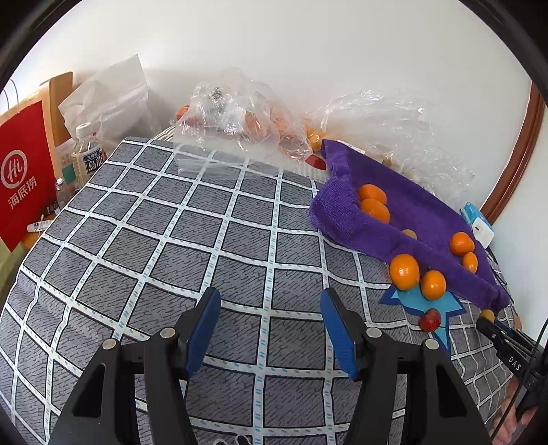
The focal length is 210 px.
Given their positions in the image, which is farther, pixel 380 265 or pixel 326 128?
pixel 326 128

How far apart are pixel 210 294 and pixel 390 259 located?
0.588 ft

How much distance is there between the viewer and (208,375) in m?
0.094

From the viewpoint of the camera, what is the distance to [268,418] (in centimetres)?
8.2

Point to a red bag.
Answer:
[24,175]

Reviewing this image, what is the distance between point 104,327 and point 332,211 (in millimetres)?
200

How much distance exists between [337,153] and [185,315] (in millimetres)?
301

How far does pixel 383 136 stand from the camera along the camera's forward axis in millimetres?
368

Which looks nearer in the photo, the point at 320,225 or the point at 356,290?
the point at 356,290

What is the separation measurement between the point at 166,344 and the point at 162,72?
1.842ft

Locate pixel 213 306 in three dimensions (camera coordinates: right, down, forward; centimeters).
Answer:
(-2.9, 3.5, 10.1)

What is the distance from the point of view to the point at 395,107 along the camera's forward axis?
11.96 inches

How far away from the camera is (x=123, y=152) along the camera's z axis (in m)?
0.193

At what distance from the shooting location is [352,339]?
0.070 metres

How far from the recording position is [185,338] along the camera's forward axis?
7.0 centimetres

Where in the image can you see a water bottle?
(87, 154)

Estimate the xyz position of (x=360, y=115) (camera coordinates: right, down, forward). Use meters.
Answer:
(0.183, -0.248, 0.348)

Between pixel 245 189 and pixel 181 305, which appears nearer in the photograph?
pixel 181 305

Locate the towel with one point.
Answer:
(404, 212)

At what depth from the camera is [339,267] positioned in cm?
17.7
